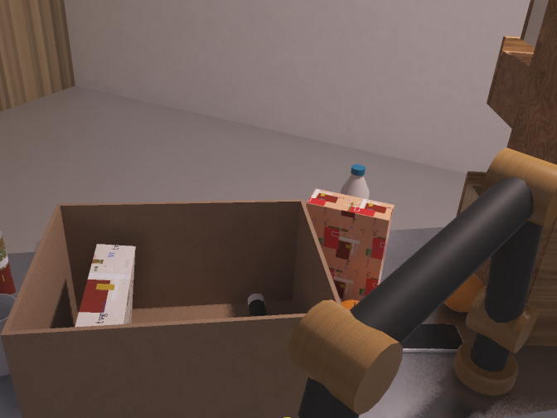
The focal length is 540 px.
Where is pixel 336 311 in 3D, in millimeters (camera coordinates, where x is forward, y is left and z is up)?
(519, -56, -98)

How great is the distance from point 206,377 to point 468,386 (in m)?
0.44

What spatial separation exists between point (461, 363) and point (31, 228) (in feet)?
7.79

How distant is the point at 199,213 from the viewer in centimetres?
91.7

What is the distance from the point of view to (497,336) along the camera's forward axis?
31.97 inches

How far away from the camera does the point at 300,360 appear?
511 millimetres

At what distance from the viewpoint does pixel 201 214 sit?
91.8cm

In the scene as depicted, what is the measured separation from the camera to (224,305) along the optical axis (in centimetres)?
101.7

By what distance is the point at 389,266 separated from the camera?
1158 millimetres

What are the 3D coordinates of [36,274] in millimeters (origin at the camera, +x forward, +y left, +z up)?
(744, 323, -87)

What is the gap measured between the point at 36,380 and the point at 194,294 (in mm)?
366

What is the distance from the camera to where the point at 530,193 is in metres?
0.62

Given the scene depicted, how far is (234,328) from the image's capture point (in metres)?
0.67

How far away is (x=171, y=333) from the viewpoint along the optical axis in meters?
0.66

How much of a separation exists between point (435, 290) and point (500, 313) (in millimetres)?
311

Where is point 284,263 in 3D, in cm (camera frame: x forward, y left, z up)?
(99.3, -1.2, -9.9)

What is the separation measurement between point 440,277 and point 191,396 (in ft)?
1.21

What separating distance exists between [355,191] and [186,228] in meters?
0.39
